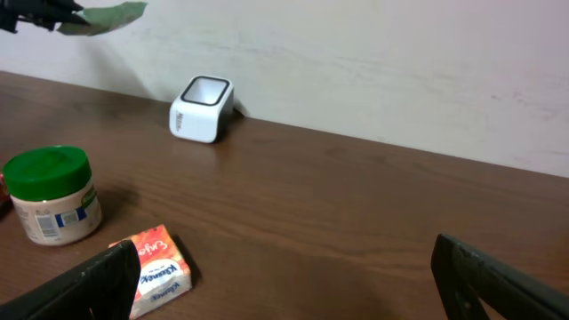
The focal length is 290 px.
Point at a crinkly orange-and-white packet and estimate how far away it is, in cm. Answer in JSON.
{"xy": [164, 283], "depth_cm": 23.5}
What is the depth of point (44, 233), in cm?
27.0
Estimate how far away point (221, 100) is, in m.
0.503
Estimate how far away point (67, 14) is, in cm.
35.1
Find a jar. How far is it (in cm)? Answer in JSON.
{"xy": [46, 172], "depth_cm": 25.5}
